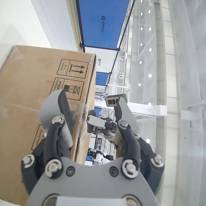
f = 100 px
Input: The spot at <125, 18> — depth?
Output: About 2128 millimetres.
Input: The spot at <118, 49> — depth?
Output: About 2865 millimetres.
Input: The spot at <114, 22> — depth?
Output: About 2096 millimetres.
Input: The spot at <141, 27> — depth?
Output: About 9033 millimetres.
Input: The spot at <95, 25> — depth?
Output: About 2205 millimetres.
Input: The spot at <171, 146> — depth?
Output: About 6919 millimetres.
